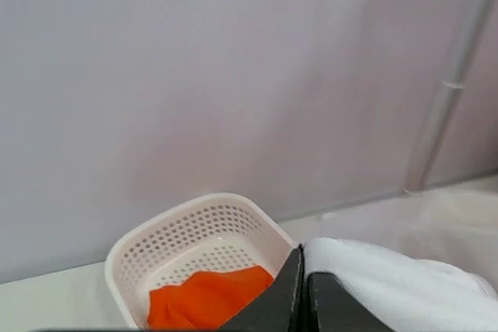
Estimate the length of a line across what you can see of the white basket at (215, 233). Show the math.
True span ≈ 24.7 cm
Edge pixels: (110, 288), (272, 221)
Apparent span = √((272 − 110)² + (288 − 221)²) = 175 px
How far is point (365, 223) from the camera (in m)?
0.774
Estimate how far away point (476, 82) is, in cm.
70.9
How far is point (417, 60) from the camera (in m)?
0.638
